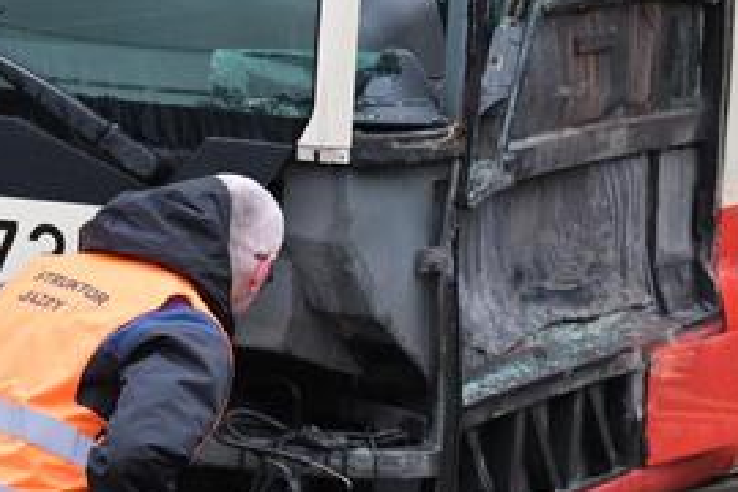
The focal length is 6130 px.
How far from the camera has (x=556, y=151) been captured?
12.4m

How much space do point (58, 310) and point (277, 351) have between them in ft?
4.41

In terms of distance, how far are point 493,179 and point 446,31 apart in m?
0.33

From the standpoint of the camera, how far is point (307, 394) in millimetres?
12080

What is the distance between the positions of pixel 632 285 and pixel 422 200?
183cm

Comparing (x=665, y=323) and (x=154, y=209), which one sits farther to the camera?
(x=665, y=323)

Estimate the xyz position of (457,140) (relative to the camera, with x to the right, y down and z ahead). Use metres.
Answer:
(0.17, -0.20, 11.62)

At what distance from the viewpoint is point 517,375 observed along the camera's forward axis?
40.2ft

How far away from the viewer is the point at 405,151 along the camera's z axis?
450 inches

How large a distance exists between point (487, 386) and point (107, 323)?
2.03 metres

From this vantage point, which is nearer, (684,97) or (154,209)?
(154,209)

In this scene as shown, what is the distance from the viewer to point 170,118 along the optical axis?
1160 cm

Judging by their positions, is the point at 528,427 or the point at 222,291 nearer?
the point at 222,291

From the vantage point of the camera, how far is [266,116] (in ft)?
37.6

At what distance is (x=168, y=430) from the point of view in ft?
32.4

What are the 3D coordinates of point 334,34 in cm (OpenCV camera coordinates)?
(-6, -39, 1133)

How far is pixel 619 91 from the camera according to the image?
42.1 feet

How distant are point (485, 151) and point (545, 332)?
90 centimetres

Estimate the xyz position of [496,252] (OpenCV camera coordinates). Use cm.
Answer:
(26, 1, 1233)

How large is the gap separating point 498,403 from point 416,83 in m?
0.75

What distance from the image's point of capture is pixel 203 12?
1163 centimetres
